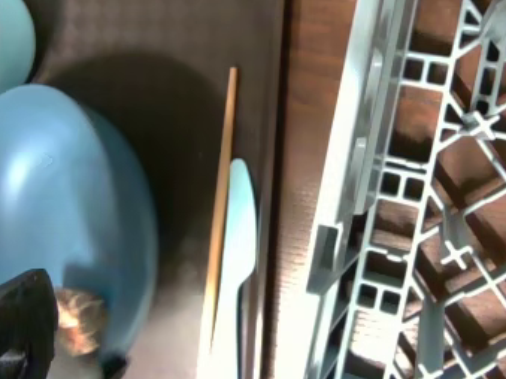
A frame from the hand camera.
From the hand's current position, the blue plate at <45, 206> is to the left.
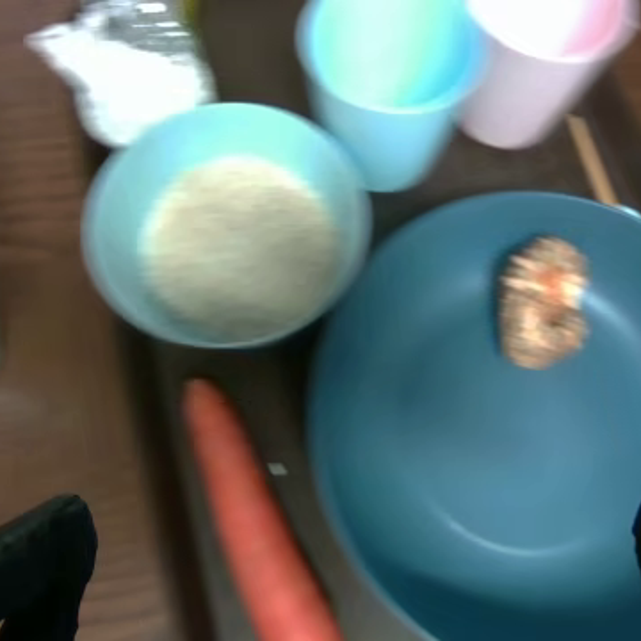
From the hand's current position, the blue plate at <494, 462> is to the right.
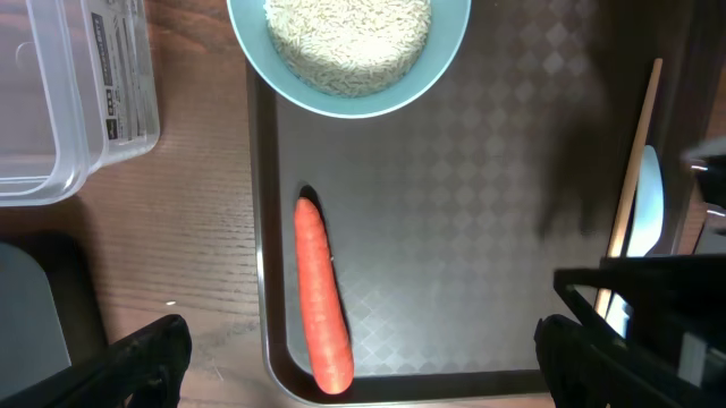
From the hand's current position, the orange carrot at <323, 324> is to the left.
